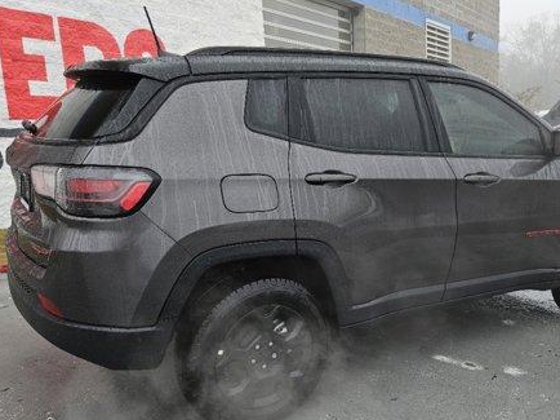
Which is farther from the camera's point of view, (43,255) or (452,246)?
(452,246)

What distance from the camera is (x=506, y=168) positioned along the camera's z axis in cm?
305

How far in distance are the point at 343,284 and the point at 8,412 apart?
193 cm

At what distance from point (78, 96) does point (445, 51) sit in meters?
13.6

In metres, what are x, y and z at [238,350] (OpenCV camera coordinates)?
(-0.20, 0.67, 2.41)

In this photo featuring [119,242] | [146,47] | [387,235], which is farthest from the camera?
[146,47]

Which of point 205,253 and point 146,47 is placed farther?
point 146,47

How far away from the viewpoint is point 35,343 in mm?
3706

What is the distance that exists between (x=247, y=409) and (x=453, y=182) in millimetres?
1643

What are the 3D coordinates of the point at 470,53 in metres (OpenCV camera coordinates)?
(5.92, -4.83, 15.82)

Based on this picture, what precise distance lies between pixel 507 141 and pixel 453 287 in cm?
101

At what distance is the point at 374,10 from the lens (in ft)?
36.9

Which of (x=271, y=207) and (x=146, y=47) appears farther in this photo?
(x=146, y=47)

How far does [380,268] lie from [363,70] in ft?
3.49

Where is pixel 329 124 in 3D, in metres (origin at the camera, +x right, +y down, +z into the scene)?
(0.25, -0.42, 2.60)

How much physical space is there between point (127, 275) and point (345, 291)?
1068 mm

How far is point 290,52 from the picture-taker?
8.63ft

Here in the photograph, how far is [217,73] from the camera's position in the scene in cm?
240

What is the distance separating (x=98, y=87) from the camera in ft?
8.26

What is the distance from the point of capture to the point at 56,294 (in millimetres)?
2241

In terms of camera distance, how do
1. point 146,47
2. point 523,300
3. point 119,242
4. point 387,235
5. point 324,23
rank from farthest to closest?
point 324,23 > point 146,47 > point 523,300 > point 387,235 > point 119,242

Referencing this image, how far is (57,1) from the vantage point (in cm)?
635

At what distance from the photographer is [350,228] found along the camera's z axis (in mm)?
2537
